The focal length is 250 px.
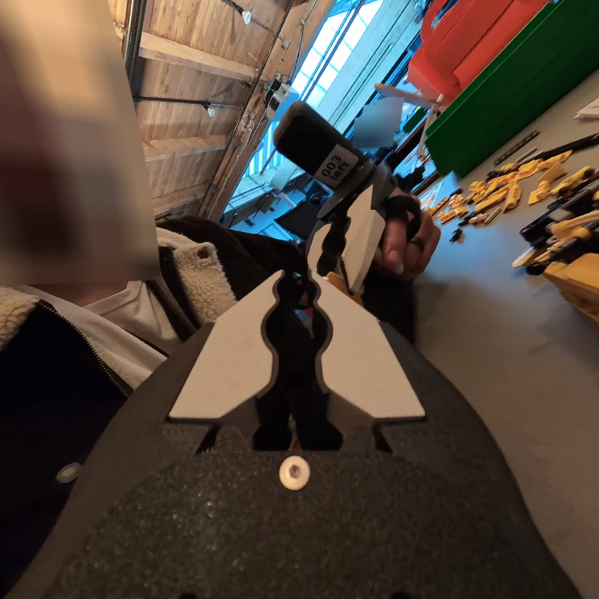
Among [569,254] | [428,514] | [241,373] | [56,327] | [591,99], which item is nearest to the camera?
[428,514]

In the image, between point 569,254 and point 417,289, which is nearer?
point 569,254

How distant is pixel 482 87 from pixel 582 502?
0.534 m

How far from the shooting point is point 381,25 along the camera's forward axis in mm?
4953

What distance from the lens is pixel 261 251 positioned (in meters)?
0.439

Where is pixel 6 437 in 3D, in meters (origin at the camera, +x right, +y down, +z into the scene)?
(-0.203, 0.096, 0.174)

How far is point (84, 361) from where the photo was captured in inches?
8.66

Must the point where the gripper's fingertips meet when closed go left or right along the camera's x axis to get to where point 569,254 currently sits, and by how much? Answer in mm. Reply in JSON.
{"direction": "right", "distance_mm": 140}

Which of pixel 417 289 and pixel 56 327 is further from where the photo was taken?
pixel 417 289

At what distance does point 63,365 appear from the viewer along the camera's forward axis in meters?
0.213

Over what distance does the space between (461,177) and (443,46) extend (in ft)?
2.020

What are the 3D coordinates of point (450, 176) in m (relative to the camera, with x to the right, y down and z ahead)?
(0.337, -0.276, 0.563)

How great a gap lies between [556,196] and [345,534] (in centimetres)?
26.8

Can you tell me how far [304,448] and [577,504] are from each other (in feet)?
0.550

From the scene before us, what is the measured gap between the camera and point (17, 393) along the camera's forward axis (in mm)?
190

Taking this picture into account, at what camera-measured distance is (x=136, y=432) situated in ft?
0.198

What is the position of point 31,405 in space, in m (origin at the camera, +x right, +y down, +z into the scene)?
(-0.203, 0.080, 0.190)

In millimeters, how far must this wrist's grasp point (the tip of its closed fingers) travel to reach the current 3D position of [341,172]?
163

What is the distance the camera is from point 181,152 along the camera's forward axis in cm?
396.0

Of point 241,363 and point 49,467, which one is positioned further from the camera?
point 49,467

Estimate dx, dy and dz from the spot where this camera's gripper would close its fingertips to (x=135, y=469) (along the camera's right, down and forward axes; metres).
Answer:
(-0.034, 0.051, -0.099)

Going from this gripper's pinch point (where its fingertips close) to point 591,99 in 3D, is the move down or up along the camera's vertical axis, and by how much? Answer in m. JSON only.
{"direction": "up", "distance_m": 0.233}

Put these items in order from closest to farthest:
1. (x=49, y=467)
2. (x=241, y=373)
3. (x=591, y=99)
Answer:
(x=241, y=373)
(x=49, y=467)
(x=591, y=99)

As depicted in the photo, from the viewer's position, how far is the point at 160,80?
122.82 inches

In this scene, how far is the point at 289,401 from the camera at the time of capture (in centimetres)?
30.0

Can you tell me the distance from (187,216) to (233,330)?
380 millimetres

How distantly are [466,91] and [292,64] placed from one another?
5.193m
